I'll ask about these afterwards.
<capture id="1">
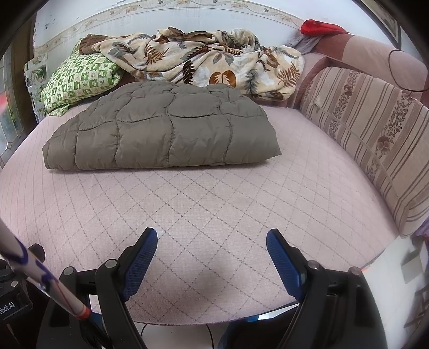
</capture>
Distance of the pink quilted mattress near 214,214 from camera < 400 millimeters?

yes

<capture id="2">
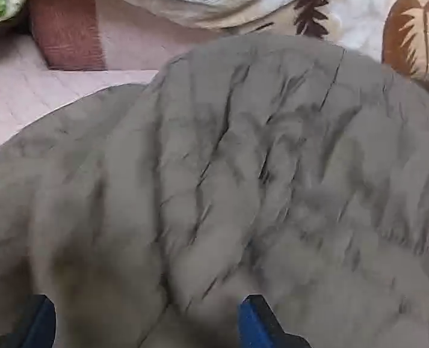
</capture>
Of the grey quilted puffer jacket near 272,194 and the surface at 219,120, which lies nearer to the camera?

the grey quilted puffer jacket near 272,194

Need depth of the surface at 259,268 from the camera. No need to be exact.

129 millimeters

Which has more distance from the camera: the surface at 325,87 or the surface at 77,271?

the surface at 325,87

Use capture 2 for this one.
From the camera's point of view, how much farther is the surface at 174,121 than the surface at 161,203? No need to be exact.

29 millimeters

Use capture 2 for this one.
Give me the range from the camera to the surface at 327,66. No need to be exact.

195 millimeters

